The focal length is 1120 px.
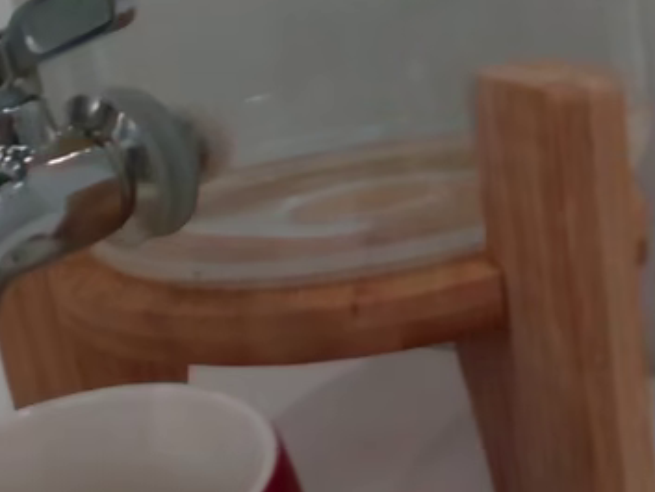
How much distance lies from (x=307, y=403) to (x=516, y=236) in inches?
8.58

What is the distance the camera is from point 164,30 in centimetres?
22.6

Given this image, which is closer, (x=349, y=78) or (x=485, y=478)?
(x=349, y=78)

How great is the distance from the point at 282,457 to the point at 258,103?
0.237ft

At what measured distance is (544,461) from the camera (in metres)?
0.23

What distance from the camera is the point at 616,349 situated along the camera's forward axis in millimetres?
207

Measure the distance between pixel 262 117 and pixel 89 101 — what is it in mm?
35

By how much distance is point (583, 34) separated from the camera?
238mm

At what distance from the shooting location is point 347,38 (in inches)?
8.91

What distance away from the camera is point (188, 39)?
0.23m

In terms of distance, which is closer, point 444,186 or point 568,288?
point 568,288

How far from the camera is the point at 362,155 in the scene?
9.22 inches

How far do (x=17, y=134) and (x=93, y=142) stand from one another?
0.051 ft

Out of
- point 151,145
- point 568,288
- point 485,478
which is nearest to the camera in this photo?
point 568,288

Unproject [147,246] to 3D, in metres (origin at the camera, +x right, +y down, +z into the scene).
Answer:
(-0.039, 0.000, 0.250)

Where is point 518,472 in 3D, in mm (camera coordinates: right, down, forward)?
(41, 49, 244)

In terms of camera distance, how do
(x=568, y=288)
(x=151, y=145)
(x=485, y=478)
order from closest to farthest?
(x=568, y=288), (x=151, y=145), (x=485, y=478)

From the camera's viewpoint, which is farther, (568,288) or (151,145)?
(151,145)

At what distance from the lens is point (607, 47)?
0.796ft

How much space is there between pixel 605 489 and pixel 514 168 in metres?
0.07

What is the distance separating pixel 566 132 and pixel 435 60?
4.5 centimetres

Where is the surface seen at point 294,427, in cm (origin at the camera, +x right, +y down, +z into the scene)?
(-1.2, 6.4, 40.1)

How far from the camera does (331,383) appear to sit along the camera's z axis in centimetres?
42.8
